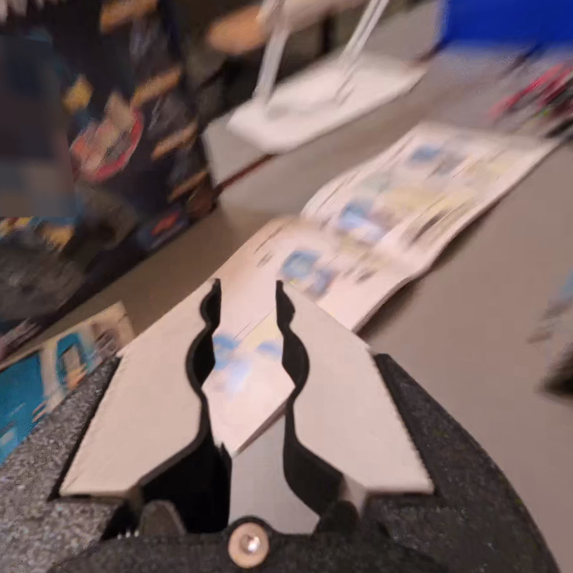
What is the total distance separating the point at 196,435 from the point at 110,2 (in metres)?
0.287

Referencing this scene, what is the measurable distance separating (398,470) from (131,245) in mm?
321

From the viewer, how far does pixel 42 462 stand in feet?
0.196

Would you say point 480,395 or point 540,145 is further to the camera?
point 540,145

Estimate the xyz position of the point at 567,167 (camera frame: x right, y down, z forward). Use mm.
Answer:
(233, -96, 330)

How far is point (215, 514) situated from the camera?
176mm

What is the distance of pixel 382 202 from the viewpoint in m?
0.319

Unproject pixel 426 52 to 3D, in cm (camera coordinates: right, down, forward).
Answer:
(19.8, -33.4, 56.7)

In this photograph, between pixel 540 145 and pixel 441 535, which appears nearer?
pixel 441 535

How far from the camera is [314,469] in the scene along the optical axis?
6.8 centimetres

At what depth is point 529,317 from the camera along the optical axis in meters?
0.235

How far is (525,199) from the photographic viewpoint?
1.024 feet

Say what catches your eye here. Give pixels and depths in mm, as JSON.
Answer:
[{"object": "booklet", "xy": [392, 216], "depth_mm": 304}]

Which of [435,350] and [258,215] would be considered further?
[258,215]

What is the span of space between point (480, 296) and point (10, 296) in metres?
0.354

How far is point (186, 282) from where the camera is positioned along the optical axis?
12.30 inches

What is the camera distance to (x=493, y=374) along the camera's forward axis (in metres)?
0.213

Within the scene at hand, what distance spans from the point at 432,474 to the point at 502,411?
0.162 meters
